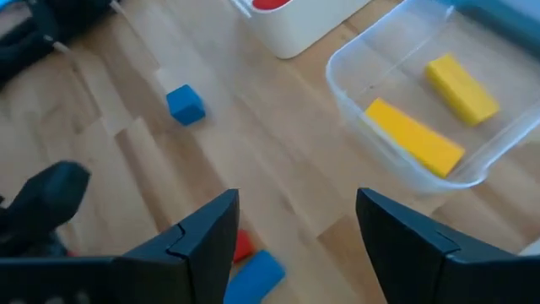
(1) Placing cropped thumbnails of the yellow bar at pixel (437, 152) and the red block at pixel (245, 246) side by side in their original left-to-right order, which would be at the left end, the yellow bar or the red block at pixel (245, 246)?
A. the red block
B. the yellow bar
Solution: A
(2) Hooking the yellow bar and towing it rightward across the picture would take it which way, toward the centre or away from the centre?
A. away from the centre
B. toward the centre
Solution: A
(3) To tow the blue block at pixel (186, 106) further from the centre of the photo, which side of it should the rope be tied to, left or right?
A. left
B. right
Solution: A
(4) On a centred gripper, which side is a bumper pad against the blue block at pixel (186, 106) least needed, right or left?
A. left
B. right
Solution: B
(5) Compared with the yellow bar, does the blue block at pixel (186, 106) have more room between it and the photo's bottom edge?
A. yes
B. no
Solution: A
